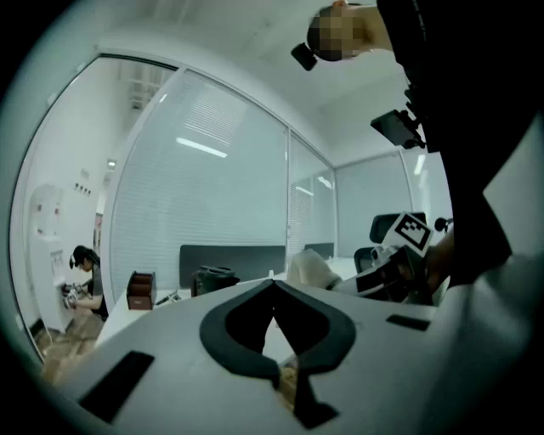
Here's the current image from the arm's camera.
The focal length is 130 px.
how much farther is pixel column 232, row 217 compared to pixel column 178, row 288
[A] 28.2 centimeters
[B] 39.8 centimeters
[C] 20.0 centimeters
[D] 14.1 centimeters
A
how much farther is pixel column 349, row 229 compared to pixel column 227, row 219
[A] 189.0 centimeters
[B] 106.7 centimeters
B
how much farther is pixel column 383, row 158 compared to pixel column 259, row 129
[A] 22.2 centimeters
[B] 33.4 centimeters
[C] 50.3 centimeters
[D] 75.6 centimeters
C
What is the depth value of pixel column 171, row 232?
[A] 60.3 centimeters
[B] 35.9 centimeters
A
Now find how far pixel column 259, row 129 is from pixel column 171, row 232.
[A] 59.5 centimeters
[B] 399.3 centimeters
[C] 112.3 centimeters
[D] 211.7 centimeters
C
